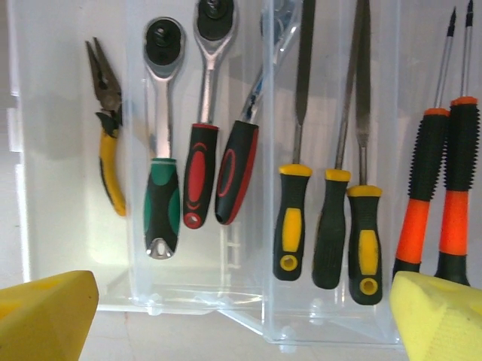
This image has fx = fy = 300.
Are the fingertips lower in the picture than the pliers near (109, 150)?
Yep
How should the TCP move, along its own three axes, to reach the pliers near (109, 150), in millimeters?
Left 123 mm / down 26 mm / forward 186 mm
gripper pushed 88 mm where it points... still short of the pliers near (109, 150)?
Yep
